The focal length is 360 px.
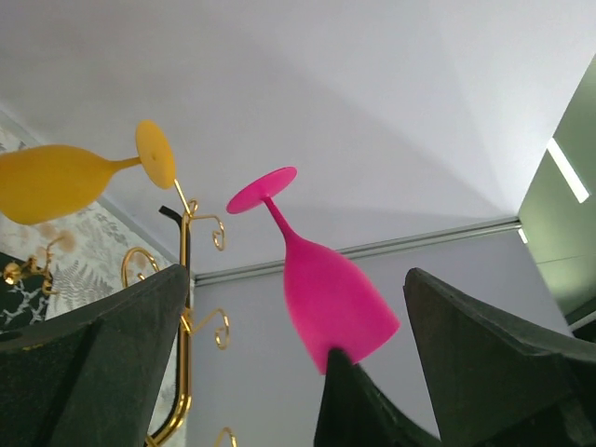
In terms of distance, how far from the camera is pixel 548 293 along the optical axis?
2.927ft

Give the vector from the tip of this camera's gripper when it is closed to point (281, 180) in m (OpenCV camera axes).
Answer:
(-0.013, -0.062, 0.181)

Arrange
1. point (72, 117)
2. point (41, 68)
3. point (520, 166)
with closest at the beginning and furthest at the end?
point (41, 68) < point (72, 117) < point (520, 166)

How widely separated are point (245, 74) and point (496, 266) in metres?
0.805

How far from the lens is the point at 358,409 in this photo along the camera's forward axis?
268 mm

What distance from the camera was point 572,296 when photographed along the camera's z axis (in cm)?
227.7

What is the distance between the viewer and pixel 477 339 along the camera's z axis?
0.088m

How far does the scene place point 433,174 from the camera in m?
0.808

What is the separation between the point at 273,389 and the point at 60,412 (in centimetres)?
94.4

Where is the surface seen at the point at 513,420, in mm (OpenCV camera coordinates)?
(43, 39, 73)

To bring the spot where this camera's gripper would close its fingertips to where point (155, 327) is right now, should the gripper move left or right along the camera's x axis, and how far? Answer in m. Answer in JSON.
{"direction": "left", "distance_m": 0.043}

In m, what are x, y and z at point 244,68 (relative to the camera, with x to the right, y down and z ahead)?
(-0.082, -0.235, 0.529)

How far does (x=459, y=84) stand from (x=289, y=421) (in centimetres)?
83.0

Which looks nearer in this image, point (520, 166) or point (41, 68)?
point (41, 68)

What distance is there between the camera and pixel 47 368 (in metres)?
0.068

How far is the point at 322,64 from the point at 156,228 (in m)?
0.564

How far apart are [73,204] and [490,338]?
425 millimetres

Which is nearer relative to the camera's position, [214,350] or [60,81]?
[60,81]

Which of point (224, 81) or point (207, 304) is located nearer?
point (224, 81)

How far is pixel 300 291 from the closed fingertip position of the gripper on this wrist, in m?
0.158

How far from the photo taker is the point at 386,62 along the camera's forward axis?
1.823 feet

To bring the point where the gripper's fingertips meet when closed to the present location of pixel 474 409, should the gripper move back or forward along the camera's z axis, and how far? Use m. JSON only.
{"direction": "back", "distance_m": 0.060}

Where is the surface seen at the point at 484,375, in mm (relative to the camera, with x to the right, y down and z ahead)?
(43, 35, 84)

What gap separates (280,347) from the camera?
38.72 inches

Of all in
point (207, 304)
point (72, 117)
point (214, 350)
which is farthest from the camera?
point (207, 304)

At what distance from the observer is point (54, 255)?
1.908 feet

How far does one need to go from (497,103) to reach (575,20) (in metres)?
0.153
